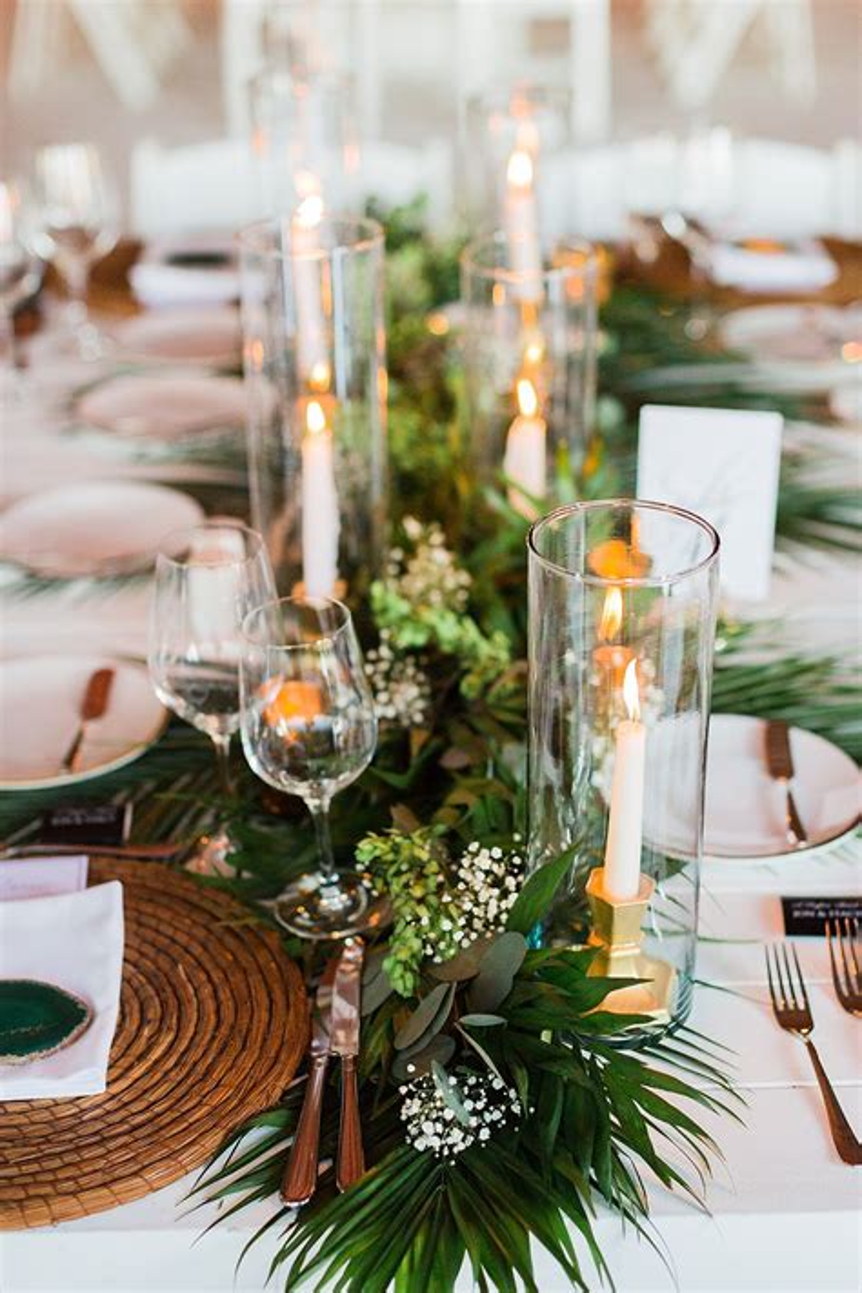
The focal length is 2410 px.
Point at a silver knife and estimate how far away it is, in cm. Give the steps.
Position in the image: (348, 1059)
Edge pixels: (348, 939), (348, 1188)
Apparent size = 1188 − 939 = 249 px
Actual size ≈ 13.2 cm
Distance from the camera = focal length × actual size / apparent size = 2410 × 13.2 / 249 = 127.8 cm
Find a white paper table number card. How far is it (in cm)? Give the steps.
Position in the image: (719, 482)
Edge pixels: (679, 408), (768, 595)
Apparent size = √((768 − 679)² + (595 − 408)²) = 207 px
Actual size ≈ 15.1 cm
Distance from the camera = focal length × actual size / apparent size = 2410 × 15.1 / 207 = 175.8 cm
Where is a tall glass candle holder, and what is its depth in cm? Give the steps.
Position in the image: (622, 737)
Edge pixels: (615, 501), (633, 1039)
Apparent size = √((633 − 615)² + (1039 − 501)²) = 538 px
Actual size ≈ 28.7 cm
Distance from the camera = focal length × actual size / apparent size = 2410 × 28.7 / 538 = 128.6 cm
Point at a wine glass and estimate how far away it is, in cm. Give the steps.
Position in the image: (208, 635)
Edge pixels: (200, 868), (208, 522)
Apparent size = √((208 − 200)² + (868 − 522)²) = 346 px
Actual size ≈ 20.9 cm
Distance from the camera = focal length × actual size / apparent size = 2410 × 20.9 / 346 = 145.6 cm
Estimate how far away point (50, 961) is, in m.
1.349
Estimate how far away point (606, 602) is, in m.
1.234
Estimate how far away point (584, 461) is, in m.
1.830
